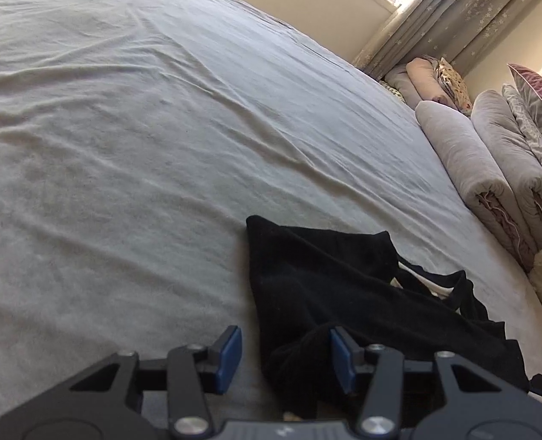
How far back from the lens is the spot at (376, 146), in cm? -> 55 cm
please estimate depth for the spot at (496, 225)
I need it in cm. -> 70 cm
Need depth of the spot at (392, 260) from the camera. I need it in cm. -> 28 cm
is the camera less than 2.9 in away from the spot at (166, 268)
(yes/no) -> No
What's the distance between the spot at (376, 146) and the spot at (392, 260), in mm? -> 328 mm
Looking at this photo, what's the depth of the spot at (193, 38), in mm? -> 455 mm
